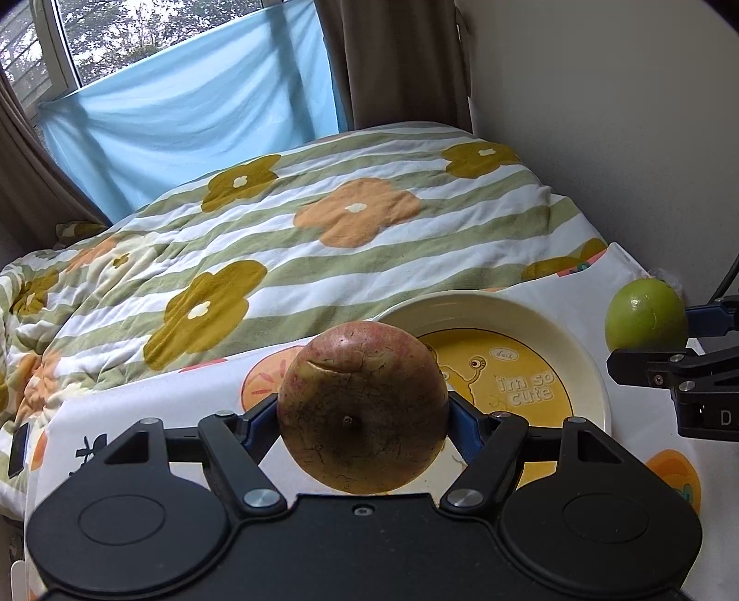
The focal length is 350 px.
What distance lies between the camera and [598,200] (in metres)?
0.73

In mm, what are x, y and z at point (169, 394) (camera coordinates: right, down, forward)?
(-189, 72, 293)

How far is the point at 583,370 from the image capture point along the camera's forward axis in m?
0.21

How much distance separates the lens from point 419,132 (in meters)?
1.03

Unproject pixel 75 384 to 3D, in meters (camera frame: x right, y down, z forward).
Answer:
(-0.668, 0.149, 0.581)

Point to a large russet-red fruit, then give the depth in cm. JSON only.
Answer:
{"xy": [363, 407], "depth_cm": 11.2}

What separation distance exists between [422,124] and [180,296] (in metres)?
1.00

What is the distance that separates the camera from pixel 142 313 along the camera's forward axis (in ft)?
2.26

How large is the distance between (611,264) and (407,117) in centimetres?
119.7

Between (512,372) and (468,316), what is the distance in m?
0.06

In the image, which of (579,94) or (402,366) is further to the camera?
(579,94)

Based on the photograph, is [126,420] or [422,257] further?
[422,257]

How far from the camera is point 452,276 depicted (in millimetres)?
571

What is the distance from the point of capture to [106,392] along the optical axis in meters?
0.31

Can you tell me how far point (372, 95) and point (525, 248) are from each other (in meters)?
0.94

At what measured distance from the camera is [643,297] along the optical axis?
0.13 metres

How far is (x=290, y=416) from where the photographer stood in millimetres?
119

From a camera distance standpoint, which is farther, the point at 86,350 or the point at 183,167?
the point at 183,167
